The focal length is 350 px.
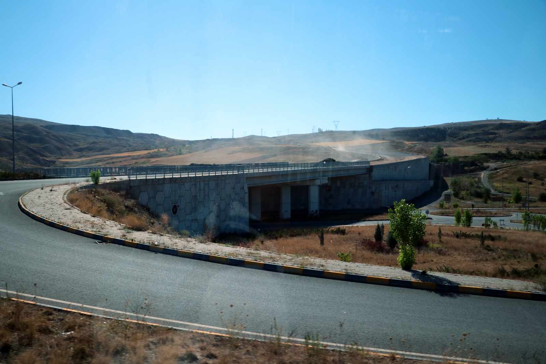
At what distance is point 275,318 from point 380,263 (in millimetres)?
11903

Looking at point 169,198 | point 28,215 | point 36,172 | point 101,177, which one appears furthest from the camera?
point 36,172

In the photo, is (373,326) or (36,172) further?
(36,172)

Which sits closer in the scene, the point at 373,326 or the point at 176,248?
the point at 373,326

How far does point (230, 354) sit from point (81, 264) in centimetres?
608

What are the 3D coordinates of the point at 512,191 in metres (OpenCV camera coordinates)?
(49.94, 2.06, 73.50)

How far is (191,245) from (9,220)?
26.2ft

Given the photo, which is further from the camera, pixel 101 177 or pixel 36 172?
pixel 36 172

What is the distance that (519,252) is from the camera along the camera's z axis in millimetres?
21922

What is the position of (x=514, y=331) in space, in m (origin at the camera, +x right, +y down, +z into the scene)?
(4.72, 2.92, 6.89)

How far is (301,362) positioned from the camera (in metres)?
4.99

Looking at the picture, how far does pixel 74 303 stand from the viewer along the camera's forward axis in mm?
6688

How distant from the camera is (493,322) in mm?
7309

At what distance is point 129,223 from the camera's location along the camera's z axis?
51.2ft

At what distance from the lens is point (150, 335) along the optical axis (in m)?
5.51

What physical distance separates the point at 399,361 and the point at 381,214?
45957 mm

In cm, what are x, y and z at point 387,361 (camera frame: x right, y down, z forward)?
(176, 274, 540)

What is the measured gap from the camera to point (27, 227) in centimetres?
1328

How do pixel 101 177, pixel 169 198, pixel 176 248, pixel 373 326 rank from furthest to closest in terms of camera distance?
pixel 101 177, pixel 169 198, pixel 176 248, pixel 373 326

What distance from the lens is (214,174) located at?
1181 inches

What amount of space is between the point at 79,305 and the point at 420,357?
6.08m

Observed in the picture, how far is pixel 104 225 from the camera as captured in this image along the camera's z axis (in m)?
14.5

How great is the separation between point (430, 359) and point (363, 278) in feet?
14.0
